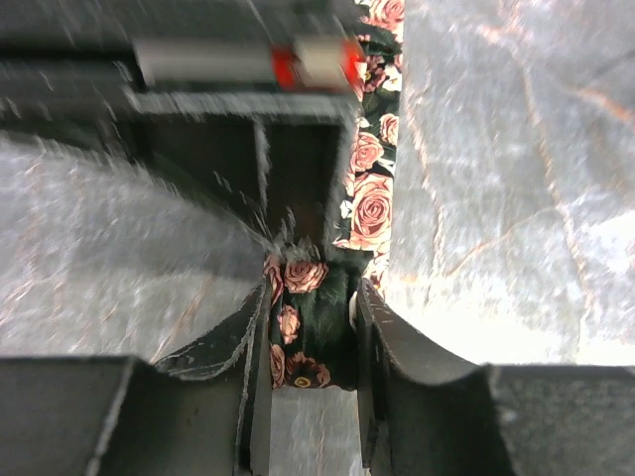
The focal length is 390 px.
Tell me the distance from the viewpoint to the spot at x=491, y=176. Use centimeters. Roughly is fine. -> about 20 cm
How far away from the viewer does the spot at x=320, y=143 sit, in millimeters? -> about 103 mm
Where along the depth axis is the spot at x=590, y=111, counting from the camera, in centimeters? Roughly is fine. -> about 22 cm
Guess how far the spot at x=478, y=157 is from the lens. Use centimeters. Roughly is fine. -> about 21 cm
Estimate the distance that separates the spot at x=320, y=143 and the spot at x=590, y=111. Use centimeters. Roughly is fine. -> about 20 cm
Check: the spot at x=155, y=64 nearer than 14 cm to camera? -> yes
